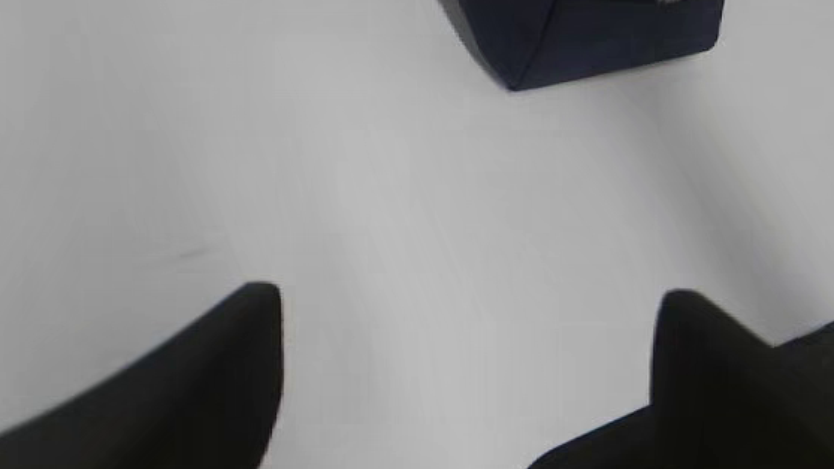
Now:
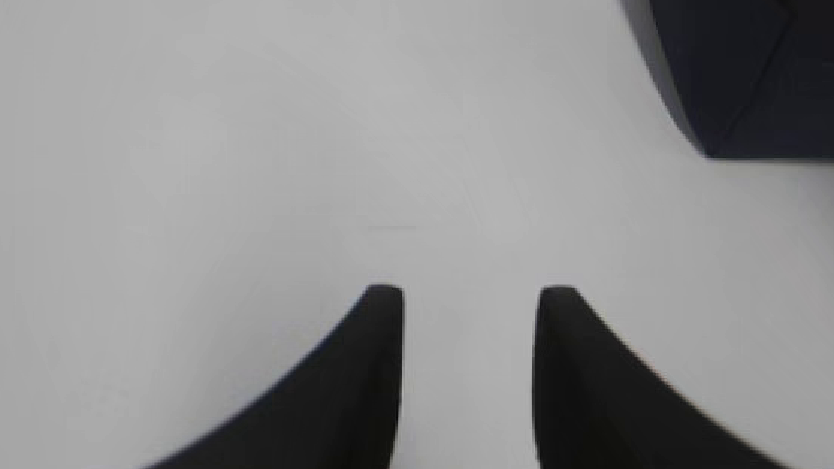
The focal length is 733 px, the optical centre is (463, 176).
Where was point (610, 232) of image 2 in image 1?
[423, 204]
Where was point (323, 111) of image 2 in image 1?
[60, 120]
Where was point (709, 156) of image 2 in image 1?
[509, 89]
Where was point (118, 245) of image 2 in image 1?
out of view
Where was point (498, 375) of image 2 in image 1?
[333, 399]
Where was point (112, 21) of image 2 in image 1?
out of view
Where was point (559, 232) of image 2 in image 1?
[370, 217]
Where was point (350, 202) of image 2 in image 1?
[124, 236]
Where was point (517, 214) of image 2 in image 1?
[322, 206]
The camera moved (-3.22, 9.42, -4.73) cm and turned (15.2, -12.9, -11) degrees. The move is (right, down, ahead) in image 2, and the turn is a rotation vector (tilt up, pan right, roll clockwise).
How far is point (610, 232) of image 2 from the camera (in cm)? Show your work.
Same point in image 1: (423, 204)
Lens distortion: small
With the camera's turn undone = (423, 204) rotated by (-15.2, 12.9, 11) degrees = (567, 414)
Parallax in y = 414 - 232 = 182 px
Pixels from centre = 414 - 176 = 238 px
Depth = (focal length × move down - pixels from centre × move ahead) / parallax = (733 × 9.42 - 238 × (-4.73)) / 182 = (6904.86 - (-1125.74)) / 182 = 8030.6 / 182 = 44.1 cm
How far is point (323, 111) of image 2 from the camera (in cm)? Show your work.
Same point in image 1: (60, 120)
Lens distortion: small
With the camera's turn undone = (60, 120) rotated by (-15.2, 12.9, 11) degrees = (251, 257)
Parallax in y = 257 - 111 = 146 px
Pixels from centre = 257 - 176 = 81 px
Depth = (focal length × move down - pixels from centre × move ahead) / parallax = (733 × 9.42 - 81 × (-4.73)) / 146 = (6904.86 - (-383.13)) / 146 = 7287.99 / 146 = 49.9 cm
